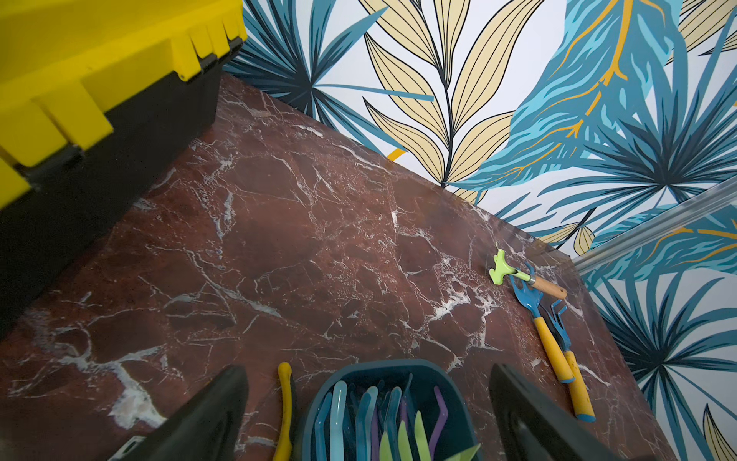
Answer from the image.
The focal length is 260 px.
- Quick one: depth of the point at column 533, row 156?
(A) 0.557 m (B) 1.095 m (C) 0.283 m
- (A)
- Say the depth of the point at column 81, row 387.
(A) 0.184 m (B) 0.388 m
- (A)
- Please report the distance between the lens and the point at column 237, row 114.
(A) 0.618 m (B) 0.407 m (C) 0.269 m (D) 0.177 m
- (B)
- If I'm looking through this camera, how far away is the point at column 663, row 60?
(A) 1.378 m (B) 2.477 m (C) 0.427 m (D) 0.767 m
- (C)
